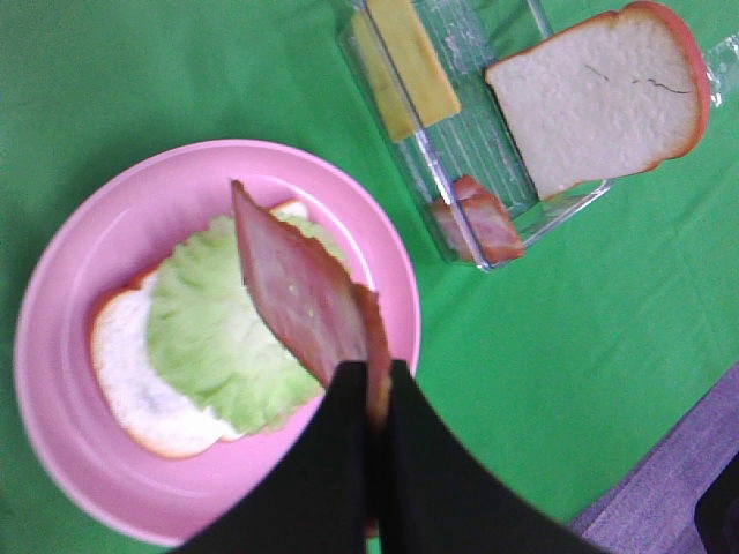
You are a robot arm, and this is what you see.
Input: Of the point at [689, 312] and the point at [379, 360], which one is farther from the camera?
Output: point at [689, 312]
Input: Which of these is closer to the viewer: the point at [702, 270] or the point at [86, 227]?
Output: point at [86, 227]
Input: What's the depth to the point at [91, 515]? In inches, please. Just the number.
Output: 11.3
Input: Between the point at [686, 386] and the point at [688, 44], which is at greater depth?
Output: point at [686, 386]
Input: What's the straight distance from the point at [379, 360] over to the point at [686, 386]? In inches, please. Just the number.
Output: 19.1
